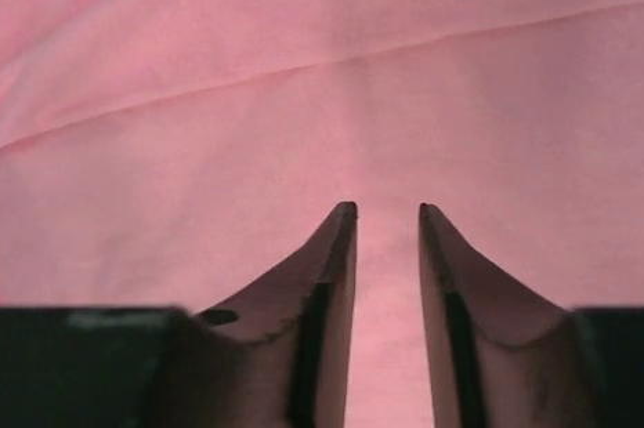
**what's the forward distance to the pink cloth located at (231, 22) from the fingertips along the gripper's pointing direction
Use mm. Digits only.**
100

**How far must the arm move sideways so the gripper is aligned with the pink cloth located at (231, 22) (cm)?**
6.4 left

